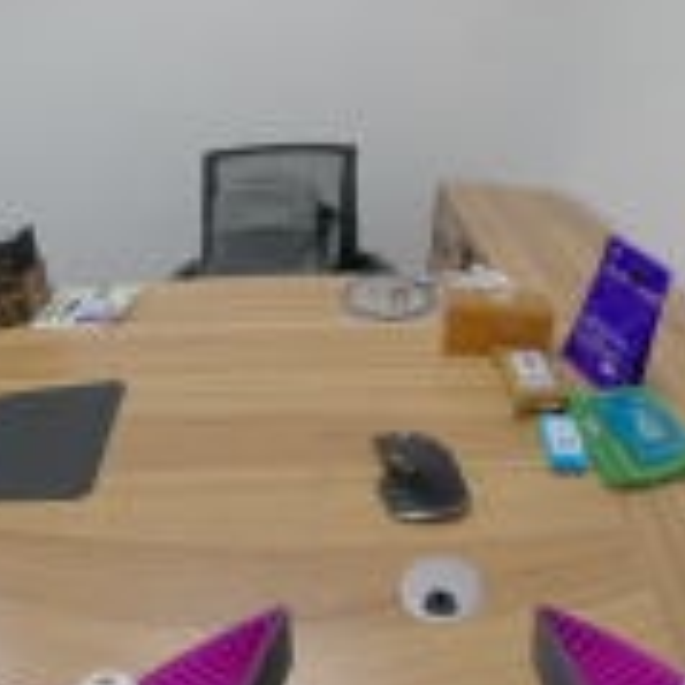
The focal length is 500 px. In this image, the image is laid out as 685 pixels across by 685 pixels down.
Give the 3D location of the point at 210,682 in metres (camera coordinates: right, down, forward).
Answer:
(-0.036, 0.081, 0.101)

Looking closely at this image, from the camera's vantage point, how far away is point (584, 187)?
1.489 m

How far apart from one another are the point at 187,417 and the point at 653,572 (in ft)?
1.792

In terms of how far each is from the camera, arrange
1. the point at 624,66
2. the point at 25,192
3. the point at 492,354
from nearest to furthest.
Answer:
1. the point at 492,354
2. the point at 624,66
3. the point at 25,192

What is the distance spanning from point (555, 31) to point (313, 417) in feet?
5.856

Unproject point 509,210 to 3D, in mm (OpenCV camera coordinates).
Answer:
(450, -384, 1326)

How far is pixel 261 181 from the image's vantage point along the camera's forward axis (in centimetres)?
122.3

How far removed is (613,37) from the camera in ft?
3.849

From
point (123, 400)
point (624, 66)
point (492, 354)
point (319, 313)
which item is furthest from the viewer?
point (624, 66)

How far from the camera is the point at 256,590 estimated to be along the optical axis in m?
0.391

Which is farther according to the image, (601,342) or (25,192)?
(25,192)

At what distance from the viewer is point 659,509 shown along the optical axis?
0.451m

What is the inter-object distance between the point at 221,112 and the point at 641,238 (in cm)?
149.4

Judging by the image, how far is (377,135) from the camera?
5.852 feet

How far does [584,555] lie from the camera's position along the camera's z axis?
40.9 centimetres

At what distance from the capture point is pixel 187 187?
188.2cm

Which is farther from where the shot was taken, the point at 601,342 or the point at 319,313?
the point at 319,313

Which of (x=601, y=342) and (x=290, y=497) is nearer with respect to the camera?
(x=290, y=497)

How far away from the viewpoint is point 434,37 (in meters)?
1.572

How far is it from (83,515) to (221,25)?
1.753 meters

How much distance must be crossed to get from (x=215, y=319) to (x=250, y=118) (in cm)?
127.1

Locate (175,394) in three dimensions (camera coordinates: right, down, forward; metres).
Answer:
(-0.217, 0.060, 0.626)

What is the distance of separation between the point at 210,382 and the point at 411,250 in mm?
1505
